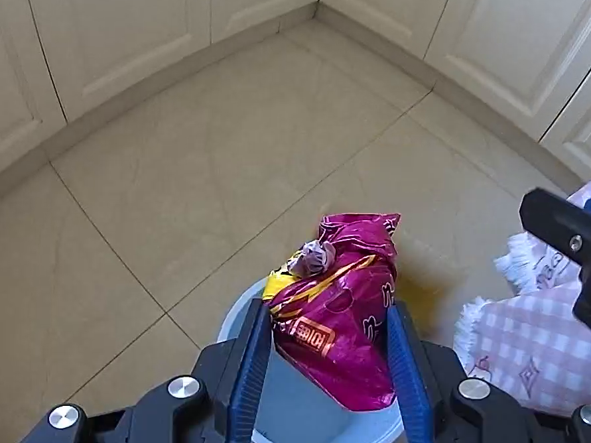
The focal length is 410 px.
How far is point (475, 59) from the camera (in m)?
1.025
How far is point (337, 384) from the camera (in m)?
0.109
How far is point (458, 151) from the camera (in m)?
1.067
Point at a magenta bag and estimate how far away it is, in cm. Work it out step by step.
Position in the image: (328, 317)
Endpoints: (270, 309), (384, 313)
Size in the image = sqrt((384 - 270)^2 + (313 - 309)^2) = 114 px
Physical size: about 3.4 cm
Depth = focal length * physical size / size in the image = 410 * 3.4 / 114 = 12.2 cm
